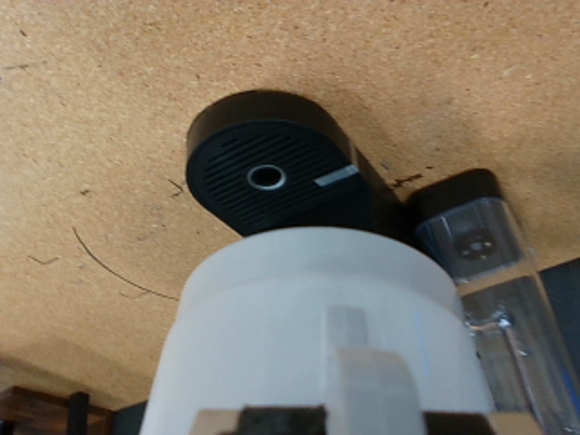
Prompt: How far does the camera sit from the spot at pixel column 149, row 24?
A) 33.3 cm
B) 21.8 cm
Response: A)

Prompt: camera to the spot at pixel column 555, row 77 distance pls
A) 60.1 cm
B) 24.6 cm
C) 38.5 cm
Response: C)

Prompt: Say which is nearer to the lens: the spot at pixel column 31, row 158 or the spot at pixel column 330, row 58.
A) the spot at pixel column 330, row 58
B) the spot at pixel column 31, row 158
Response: A)

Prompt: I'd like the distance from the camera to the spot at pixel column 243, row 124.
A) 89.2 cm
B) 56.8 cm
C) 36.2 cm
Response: C)

